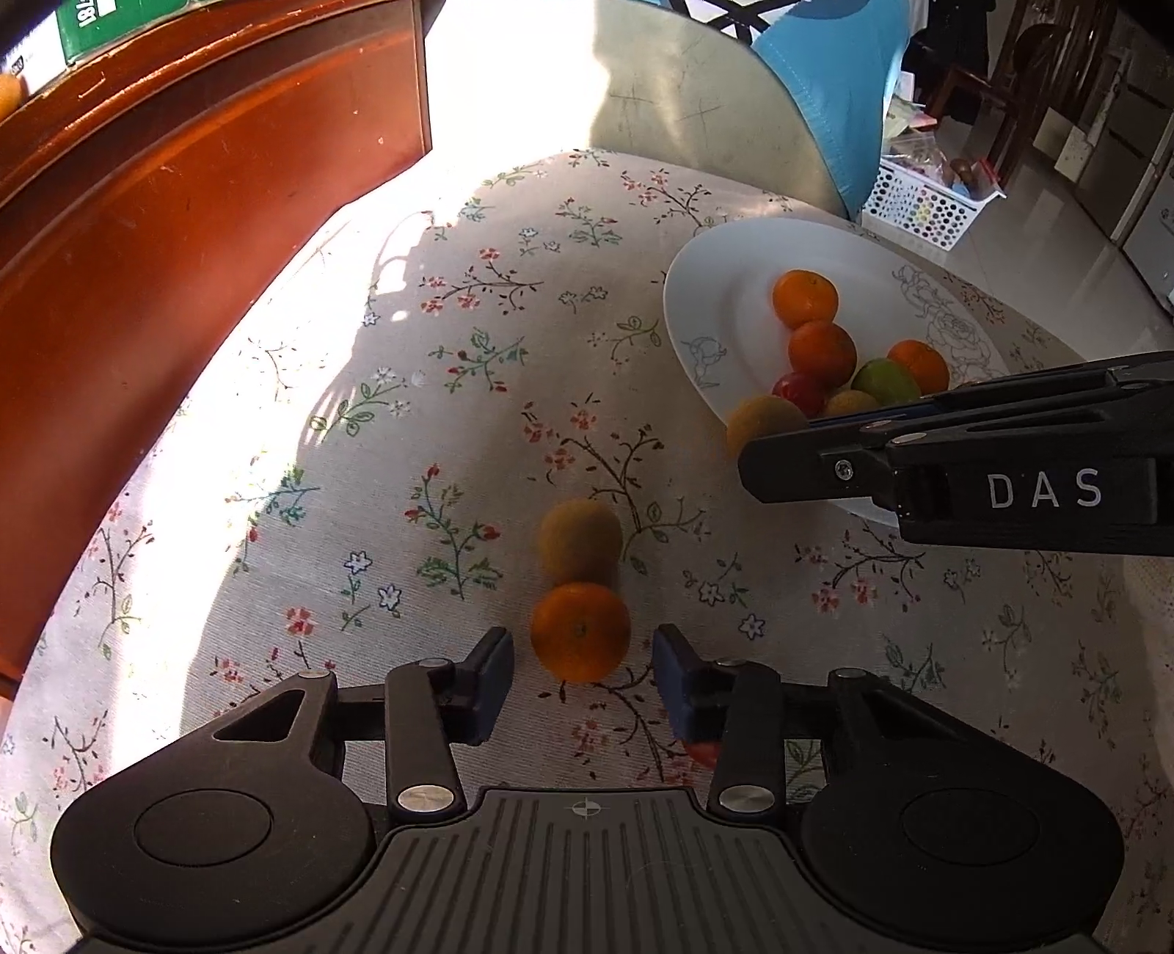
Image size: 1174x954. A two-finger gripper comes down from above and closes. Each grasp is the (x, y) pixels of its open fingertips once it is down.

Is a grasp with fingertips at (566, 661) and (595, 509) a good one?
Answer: No

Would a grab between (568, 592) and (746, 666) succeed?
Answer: No

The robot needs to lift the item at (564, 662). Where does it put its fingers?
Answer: [[503, 595], [658, 601]]

